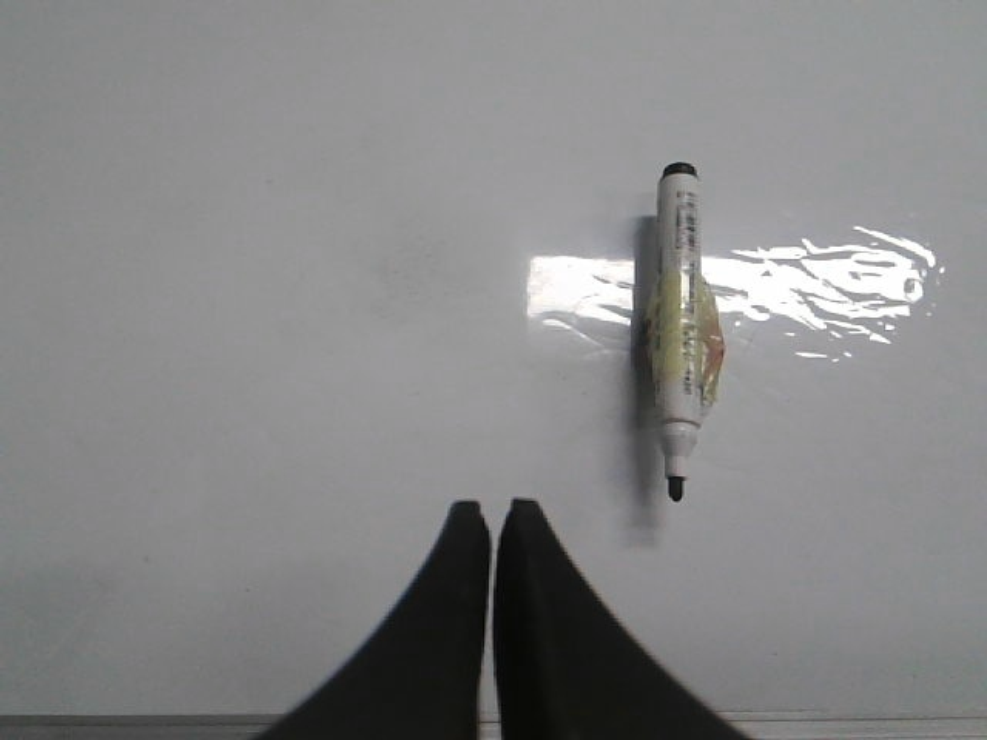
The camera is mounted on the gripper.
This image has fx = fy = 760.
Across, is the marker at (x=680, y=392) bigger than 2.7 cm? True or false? False.
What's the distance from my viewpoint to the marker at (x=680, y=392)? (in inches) Around 10.1 in.
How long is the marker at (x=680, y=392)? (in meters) It comes to about 0.124 m.
